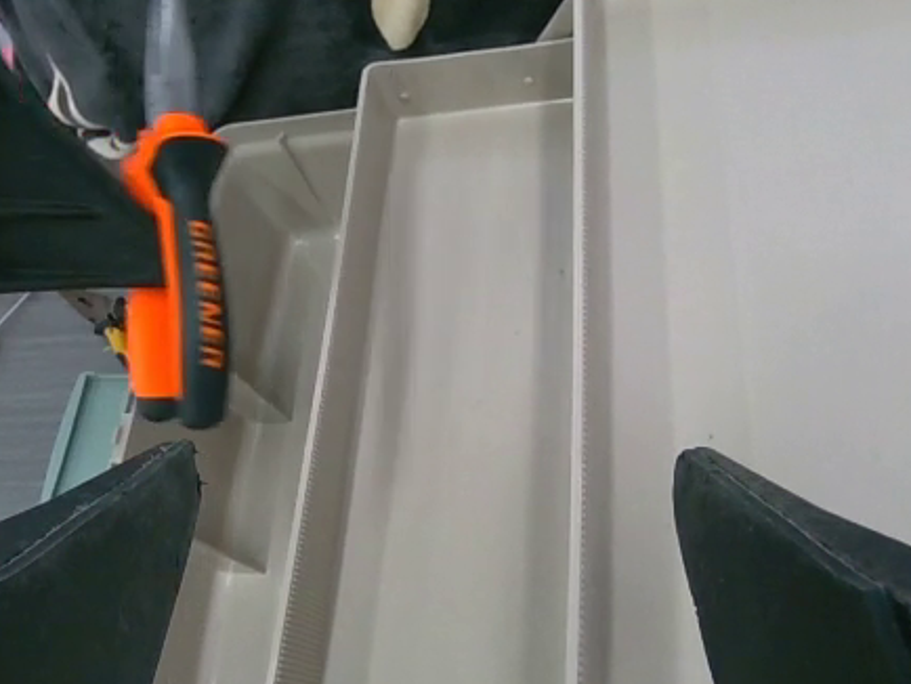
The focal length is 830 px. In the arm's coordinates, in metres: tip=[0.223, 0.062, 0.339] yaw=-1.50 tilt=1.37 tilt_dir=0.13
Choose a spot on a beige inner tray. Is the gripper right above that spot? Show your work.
Beige inner tray: at (855, 198)
Going straight down, the gripper lands at: (572, 642)
Gap right in the picture ≈ 0.123 m
Gap up in the picture ≈ 0.141 m
Picture right, in the arm's axes = (cos(yaw), sin(yaw)) = (cos(-1.50), sin(-1.50)) = (0.071, -0.997)
Picture up, in the arm's axes = (-sin(yaw), cos(yaw)) = (0.997, 0.071)
Move = gap right × picture right + gap up × picture up = 0.123 × (0.071, -0.997) + 0.141 × (0.997, 0.071) = (0.149, -0.113) m
New position = tip + move = (0.223, 0.062) + (0.149, -0.113) = (0.372, -0.051) m
Length of the move = √(0.149² + (-0.113)²) = 0.187 m
Lined up (within 0.02 m)? 0.187 ≥ 0.02, so no
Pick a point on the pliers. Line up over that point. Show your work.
Pliers: at (177, 322)
Going straight down, the gripper lands at: (572, 642)
Gap right in the picture ≈ -0.094 m
Gap up in the picture ≈ 0.073 m
Picture right, in the arm's axes = (cos(yaw), sin(yaw)) = (cos(-1.50), sin(-1.50)) = (0.071, -0.997)
Picture up, in the arm's axes = (-sin(yaw), cos(yaw)) = (0.997, 0.071)
Move = gap right × picture right + gap up × picture up = -0.094 × (0.071, -0.997) + 0.073 × (0.997, 0.071) = (0.066, 0.099) m
New position = tip + move = (0.223, 0.062) + (0.066, 0.099) = (0.289, 0.161) m
Length of the move = √(0.066² + 0.099²) = 0.119 m
Already lined up (within 0.02 m)? 0.119 ≥ 0.02, so no
